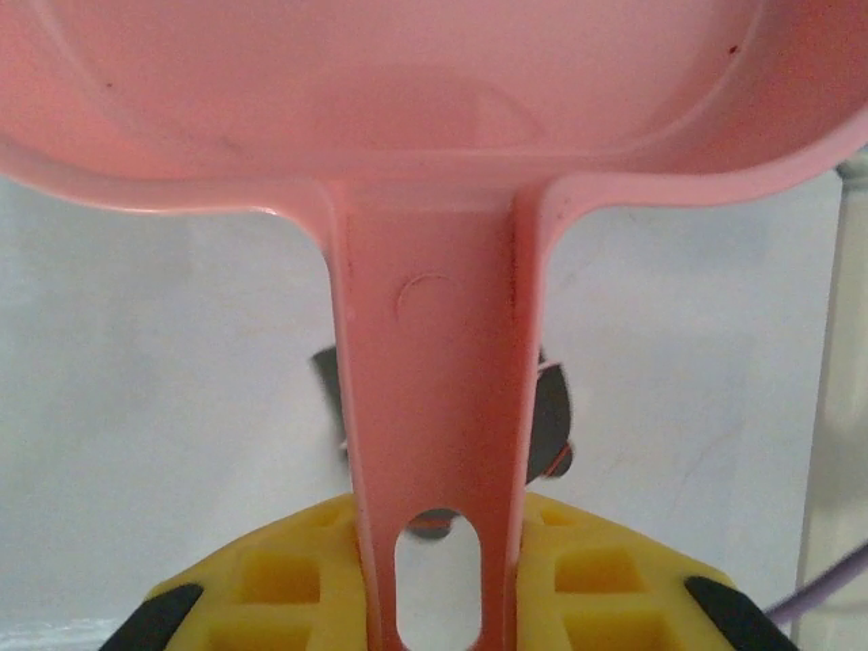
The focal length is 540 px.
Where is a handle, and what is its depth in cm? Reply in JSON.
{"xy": [438, 271], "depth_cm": 6.6}
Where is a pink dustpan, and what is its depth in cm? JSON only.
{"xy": [436, 139], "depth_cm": 9.1}
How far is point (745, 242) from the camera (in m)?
0.584
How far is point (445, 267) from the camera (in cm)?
6.6
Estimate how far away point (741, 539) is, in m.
0.585
